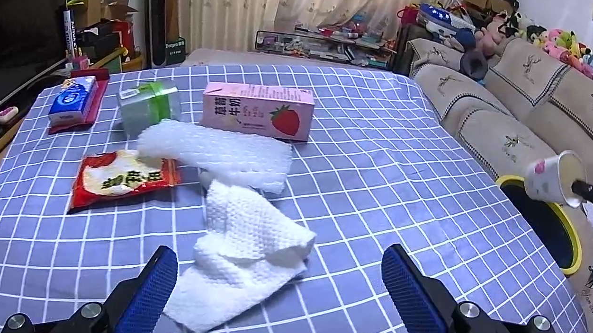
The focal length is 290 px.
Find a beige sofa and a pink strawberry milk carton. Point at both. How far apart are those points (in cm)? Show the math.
Beige sofa: at (516, 109), depth ≈ 141.2 cm
Pink strawberry milk carton: at (260, 111), depth ≈ 30.3 cm
Offset across the image ≈ 165.5 cm
Depth offset = 141.2 - 30.3 = 110.9 cm
Distance = √(offset across the image² + depth offset²) = √(165.5² + 110.9²) = 199.2 cm
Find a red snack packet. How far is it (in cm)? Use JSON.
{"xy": [122, 180], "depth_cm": 22.3}
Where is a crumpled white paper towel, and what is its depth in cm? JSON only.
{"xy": [246, 256], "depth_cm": 18.6}
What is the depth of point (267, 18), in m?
2.463
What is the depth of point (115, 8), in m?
1.619
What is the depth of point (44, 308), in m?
0.137
